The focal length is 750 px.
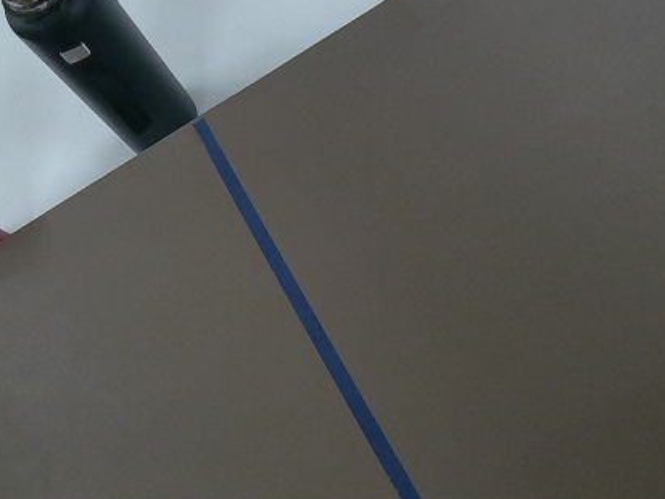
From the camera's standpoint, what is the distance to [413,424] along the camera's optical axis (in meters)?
0.42

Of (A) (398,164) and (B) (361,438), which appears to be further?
(A) (398,164)

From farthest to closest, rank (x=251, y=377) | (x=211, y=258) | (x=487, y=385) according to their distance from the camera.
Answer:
(x=211, y=258)
(x=251, y=377)
(x=487, y=385)

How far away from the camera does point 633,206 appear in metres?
0.43

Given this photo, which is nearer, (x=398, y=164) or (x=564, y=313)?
(x=564, y=313)

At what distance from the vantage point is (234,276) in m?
0.48

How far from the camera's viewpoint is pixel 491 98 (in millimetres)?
481

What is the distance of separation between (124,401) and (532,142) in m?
0.30

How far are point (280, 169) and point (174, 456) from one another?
0.19 metres

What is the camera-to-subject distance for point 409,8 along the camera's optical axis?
52.0 centimetres

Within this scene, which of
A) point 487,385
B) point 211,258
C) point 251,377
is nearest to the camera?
point 487,385

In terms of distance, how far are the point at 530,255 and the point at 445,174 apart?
0.07 meters

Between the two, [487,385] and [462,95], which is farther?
[462,95]

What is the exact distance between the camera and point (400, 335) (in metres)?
0.44

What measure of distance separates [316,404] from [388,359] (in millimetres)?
50

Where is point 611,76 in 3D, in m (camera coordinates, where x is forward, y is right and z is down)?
(0.467, 0.172, -0.107)

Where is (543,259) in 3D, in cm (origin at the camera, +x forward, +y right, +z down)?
(43.5, 12.2, 0.6)

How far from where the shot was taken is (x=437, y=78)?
49.6 centimetres

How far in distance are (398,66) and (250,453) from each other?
0.27 metres

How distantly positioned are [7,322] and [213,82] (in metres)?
0.25

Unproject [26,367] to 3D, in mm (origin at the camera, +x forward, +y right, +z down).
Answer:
(488, -201, 78)

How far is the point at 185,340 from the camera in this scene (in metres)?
0.47

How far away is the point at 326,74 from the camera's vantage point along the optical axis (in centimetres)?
51.7
